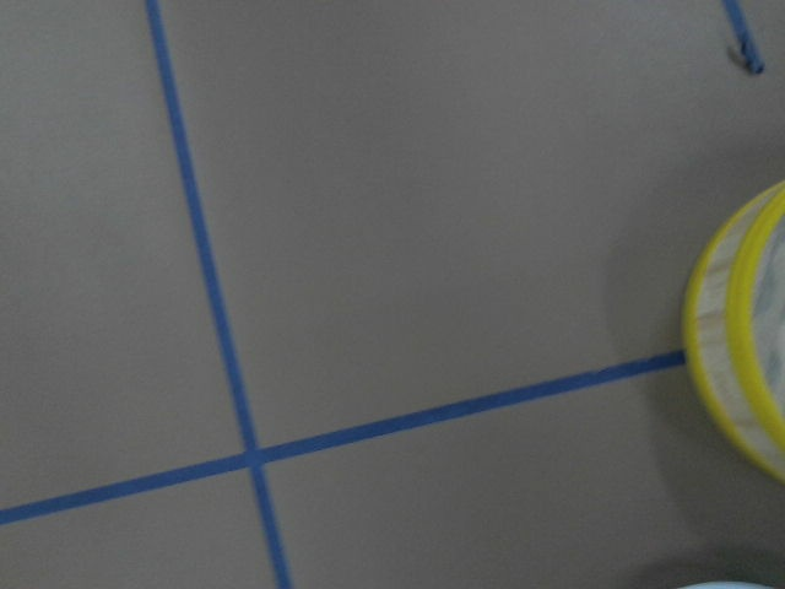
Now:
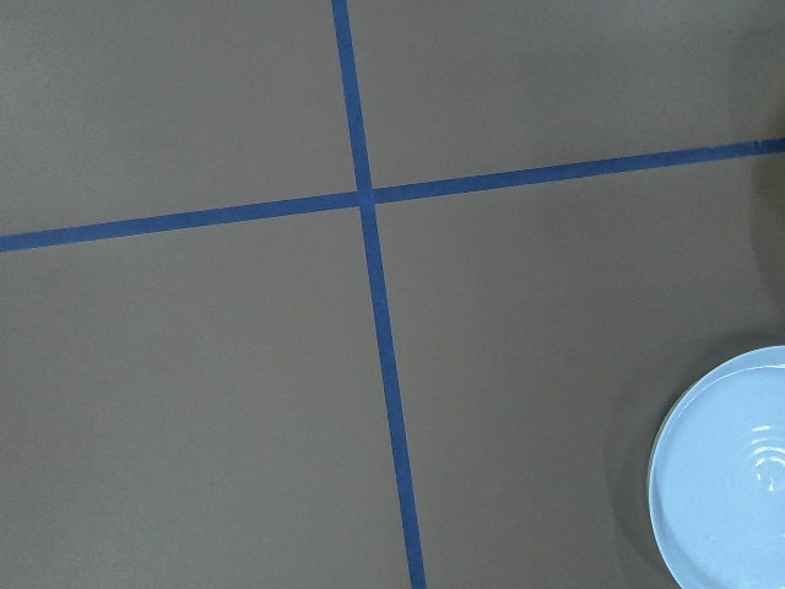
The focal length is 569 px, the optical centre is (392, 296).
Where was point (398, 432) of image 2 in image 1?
out of view
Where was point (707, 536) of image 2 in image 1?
out of view
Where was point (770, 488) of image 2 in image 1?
out of view
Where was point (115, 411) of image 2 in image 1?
out of view
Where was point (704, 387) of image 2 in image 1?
out of view
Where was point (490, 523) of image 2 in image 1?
out of view
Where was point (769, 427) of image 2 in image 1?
out of view
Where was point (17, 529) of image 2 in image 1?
out of view
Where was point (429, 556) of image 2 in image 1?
out of view
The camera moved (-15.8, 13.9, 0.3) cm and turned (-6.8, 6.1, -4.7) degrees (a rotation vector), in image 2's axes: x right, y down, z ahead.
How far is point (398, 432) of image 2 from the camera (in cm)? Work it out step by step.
In image 1: out of view, so can't triangulate
Estimated depth ≈ 37.2 cm
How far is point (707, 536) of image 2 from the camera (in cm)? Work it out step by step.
In image 1: out of view, so can't triangulate
Estimated depth ≈ 37.3 cm
